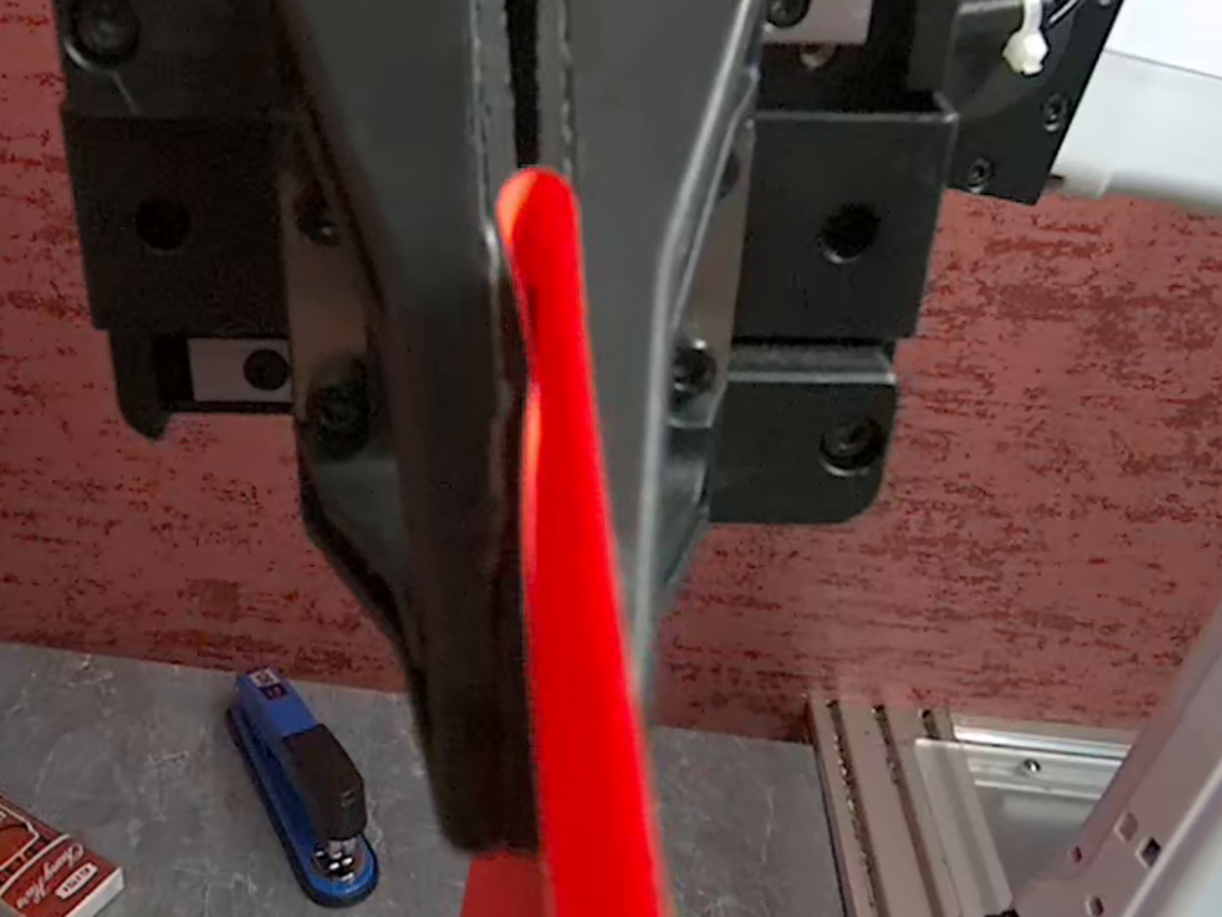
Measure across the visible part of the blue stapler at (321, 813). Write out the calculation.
True span ≈ 14.1 cm
Edges: (261, 670), (358, 901)
Span in the image = √((358 − 261)² + (901 − 670)²) = 251 px
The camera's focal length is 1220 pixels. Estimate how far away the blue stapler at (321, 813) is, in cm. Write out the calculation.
Distance = focal length × true span ÷ span in the image = 1220 × 14.1 ÷ 251 = 68.5 cm
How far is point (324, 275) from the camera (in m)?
0.13
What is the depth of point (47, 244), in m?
0.70
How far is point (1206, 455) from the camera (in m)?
0.69
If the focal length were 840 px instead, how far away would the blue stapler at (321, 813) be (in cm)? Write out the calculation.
Distance = focal length × true span ÷ span in the image = 840 × 14.1 ÷ 251 = 47.2 cm
